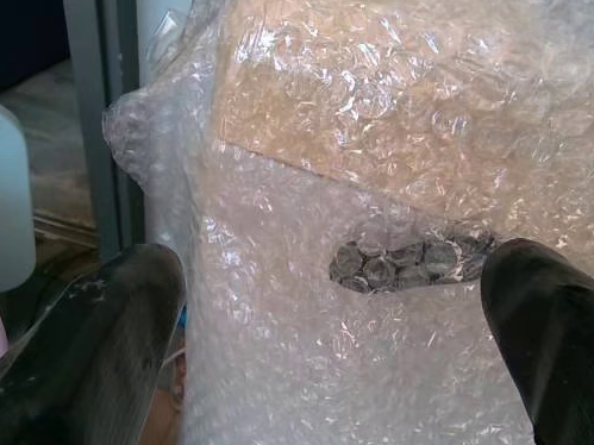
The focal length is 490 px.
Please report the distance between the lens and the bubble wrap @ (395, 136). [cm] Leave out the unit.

13.5

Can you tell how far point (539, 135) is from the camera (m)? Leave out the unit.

0.121

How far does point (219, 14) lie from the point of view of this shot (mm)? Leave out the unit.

146

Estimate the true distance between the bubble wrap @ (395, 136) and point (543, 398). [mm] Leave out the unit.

79

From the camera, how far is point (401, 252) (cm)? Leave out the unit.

14.8

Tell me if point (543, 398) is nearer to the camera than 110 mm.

Yes.

